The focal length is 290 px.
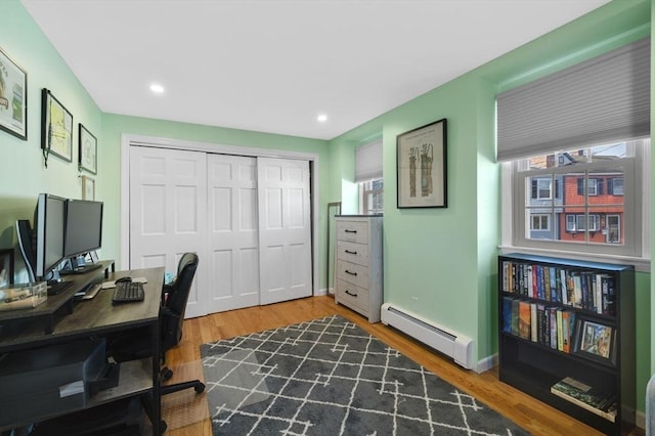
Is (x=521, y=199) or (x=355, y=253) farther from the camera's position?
(x=355, y=253)

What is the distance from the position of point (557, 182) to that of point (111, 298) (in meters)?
3.03

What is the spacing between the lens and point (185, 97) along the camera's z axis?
8.93 feet

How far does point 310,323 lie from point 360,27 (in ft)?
9.12

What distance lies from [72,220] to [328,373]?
1971 millimetres

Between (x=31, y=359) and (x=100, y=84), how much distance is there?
2173 mm

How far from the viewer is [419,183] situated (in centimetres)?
277

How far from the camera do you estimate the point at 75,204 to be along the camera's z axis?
1.69 m

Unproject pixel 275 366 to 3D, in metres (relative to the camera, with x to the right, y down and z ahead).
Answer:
(-0.42, 1.20, 2.33)

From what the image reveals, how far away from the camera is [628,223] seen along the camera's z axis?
172cm

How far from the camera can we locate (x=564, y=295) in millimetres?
1823

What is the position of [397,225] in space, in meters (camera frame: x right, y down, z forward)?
(0.74, 0.08, 3.06)

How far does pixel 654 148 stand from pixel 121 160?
4191 mm

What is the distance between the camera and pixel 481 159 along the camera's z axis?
7.43 ft

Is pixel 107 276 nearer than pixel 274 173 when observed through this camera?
Yes

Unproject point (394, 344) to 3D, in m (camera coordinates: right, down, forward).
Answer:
(0.63, 1.18, 2.71)

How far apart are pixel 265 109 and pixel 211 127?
3.13ft

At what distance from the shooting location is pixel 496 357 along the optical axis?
2.37 m

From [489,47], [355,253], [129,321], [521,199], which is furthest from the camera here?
[355,253]

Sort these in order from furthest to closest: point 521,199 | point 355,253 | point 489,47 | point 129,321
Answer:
point 355,253 → point 521,199 → point 489,47 → point 129,321

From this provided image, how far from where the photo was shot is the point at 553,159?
6.95 ft

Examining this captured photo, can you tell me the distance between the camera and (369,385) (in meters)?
2.08

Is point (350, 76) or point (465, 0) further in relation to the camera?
point (350, 76)
